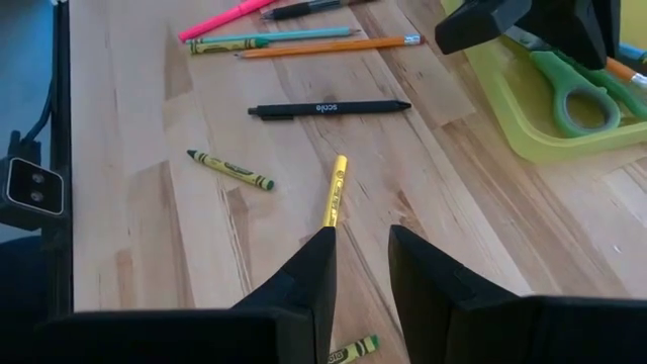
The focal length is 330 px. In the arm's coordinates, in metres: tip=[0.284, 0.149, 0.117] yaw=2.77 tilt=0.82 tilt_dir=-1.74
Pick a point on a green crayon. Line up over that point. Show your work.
Green crayon: at (232, 169)
Going straight down, the gripper lands at: (384, 291)
Gap right in the picture: about -0.119 m
Gap up in the picture: about 0.099 m
Picture right, in the arm's axes = (cos(yaw), sin(yaw)) = (cos(2.77), sin(2.77)) = (-0.932, 0.363)
Picture up, in the arm's axes = (-sin(yaw), cos(yaw)) = (-0.363, -0.932)
Move = gap right * picture right + gap up * picture up = -0.119 * (-0.932, 0.363) + 0.099 * (-0.363, -0.932) = (0.075, -0.135) m
New position = tip + move = (0.284, 0.149) + (0.075, -0.135) = (0.359, 0.014) m
Length of the move = sqrt(0.075^2 + (-0.135)^2) = 0.154 m
Already lined up (within 0.02 m)? 0.154 >= 0.02, so no
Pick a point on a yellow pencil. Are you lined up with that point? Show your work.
Yellow pencil: at (336, 189)
Going straight down, the gripper lands at: (384, 291)
Gap right in the picture: about -0.031 m
Gap up in the picture: about 0.075 m
Picture right, in the arm's axes = (cos(yaw), sin(yaw)) = (cos(2.77), sin(2.77)) = (-0.932, 0.363)
Picture up, in the arm's axes = (-sin(yaw), cos(yaw)) = (-0.363, -0.932)
Move = gap right * picture right + gap up * picture up = -0.031 * (-0.932, 0.363) + 0.075 * (-0.363, -0.932) = (0.002, -0.081) m
New position = tip + move = (0.284, 0.149) + (0.002, -0.081) = (0.286, 0.068) m
Length of the move = sqrt(0.002^2 + (-0.081)^2) = 0.081 m
Lined up (within 0.02 m)? 0.081 >= 0.02, so no
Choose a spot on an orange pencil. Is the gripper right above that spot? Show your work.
Orange pencil: at (329, 46)
Going straight down, the gripper lands at: (384, 291)
Gap right in the picture: about -0.037 m
Gap up in the picture: about 0.229 m
Picture right, in the arm's axes = (cos(yaw), sin(yaw)) = (cos(2.77), sin(2.77)) = (-0.932, 0.363)
Picture up, in the arm's axes = (-sin(yaw), cos(yaw)) = (-0.363, -0.932)
Move = gap right * picture right + gap up * picture up = -0.037 * (-0.932, 0.363) + 0.229 * (-0.363, -0.932) = (-0.049, -0.227) m
New position = tip + move = (0.284, 0.149) + (-0.049, -0.227) = (0.235, -0.078) m
Length of the move = sqrt((-0.049)^2 + (-0.227)^2) = 0.232 m
Lined up (within 0.02 m)? 0.232 >= 0.02, so no
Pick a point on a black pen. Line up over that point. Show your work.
Black pen: at (329, 107)
Going straight down, the gripper lands at: (384, 291)
Gap right in the picture: about -0.036 m
Gap up in the picture: about 0.152 m
Picture right, in the arm's axes = (cos(yaw), sin(yaw)) = (cos(2.77), sin(2.77)) = (-0.932, 0.363)
Picture up, in the arm's axes = (-sin(yaw), cos(yaw)) = (-0.363, -0.932)
Move = gap right * picture right + gap up * picture up = -0.036 * (-0.932, 0.363) + 0.152 * (-0.363, -0.932) = (-0.022, -0.155) m
New position = tip + move = (0.284, 0.149) + (-0.022, -0.155) = (0.262, -0.006) m
Length of the move = sqrt((-0.022)^2 + (-0.155)^2) = 0.157 m
Already lined up (within 0.02 m)? 0.157 >= 0.02, so no
